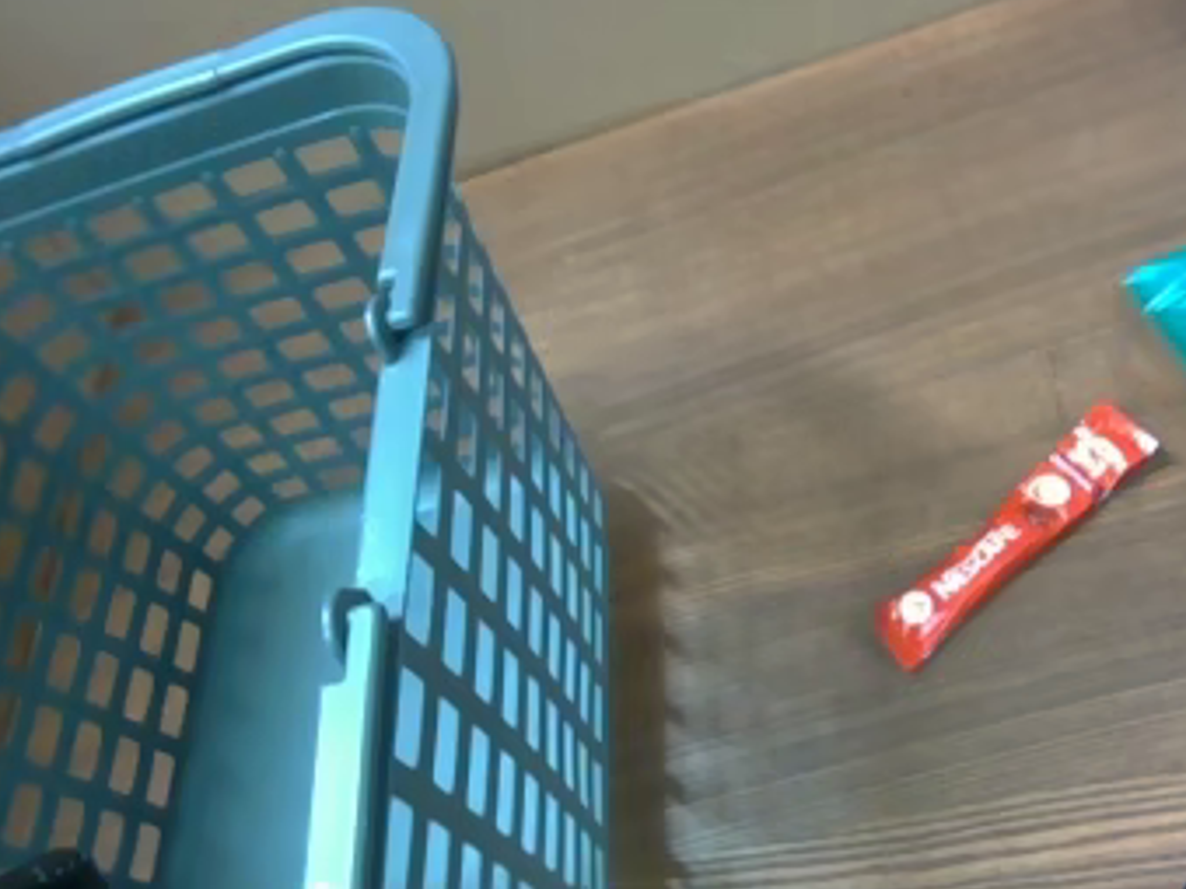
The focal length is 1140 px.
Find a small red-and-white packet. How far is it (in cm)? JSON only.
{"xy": [1103, 449], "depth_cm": 52.1}
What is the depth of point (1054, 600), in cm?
50.8
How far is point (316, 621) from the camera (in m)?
0.623
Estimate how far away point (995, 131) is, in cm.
65.9
